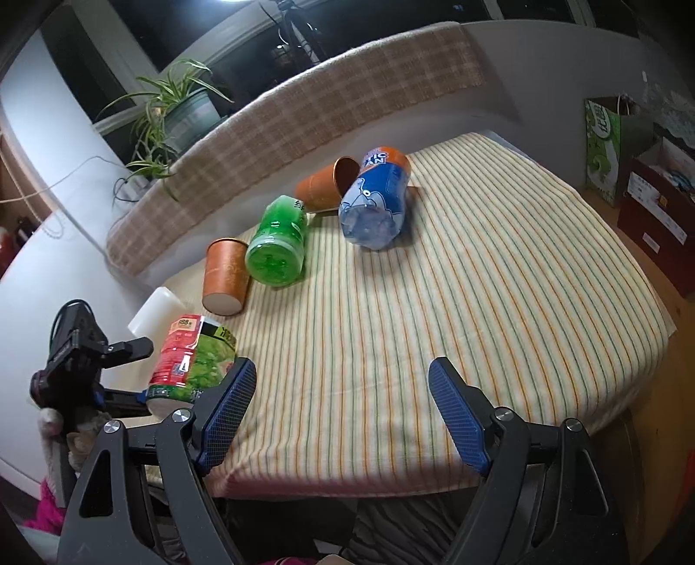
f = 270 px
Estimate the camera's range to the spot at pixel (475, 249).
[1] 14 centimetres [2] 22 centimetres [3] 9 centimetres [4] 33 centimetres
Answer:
2
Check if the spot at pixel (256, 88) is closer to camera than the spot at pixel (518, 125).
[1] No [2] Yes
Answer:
1
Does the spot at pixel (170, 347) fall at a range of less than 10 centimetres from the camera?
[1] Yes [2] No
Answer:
2
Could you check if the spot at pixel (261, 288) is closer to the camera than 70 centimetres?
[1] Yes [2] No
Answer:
1
